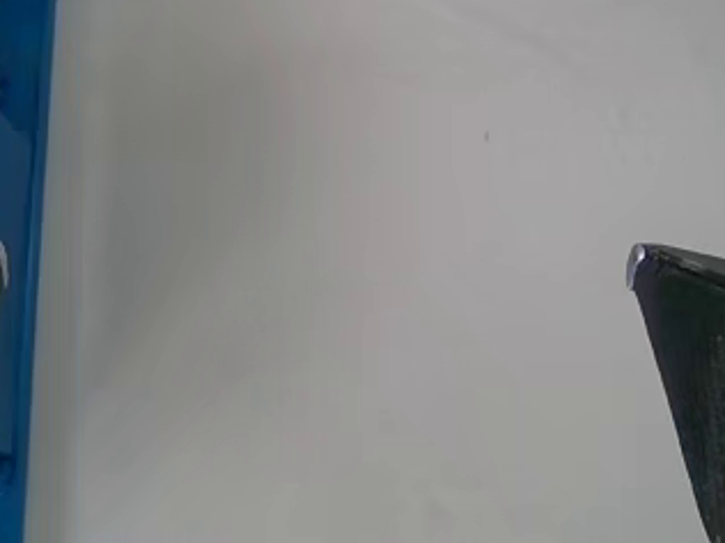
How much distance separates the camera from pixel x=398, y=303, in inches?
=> 7.7
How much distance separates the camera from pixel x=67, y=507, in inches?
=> 7.3
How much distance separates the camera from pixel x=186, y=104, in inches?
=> 8.3
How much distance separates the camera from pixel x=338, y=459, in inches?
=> 7.3
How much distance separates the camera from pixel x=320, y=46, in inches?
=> 8.4
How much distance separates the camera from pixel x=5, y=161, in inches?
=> 7.4
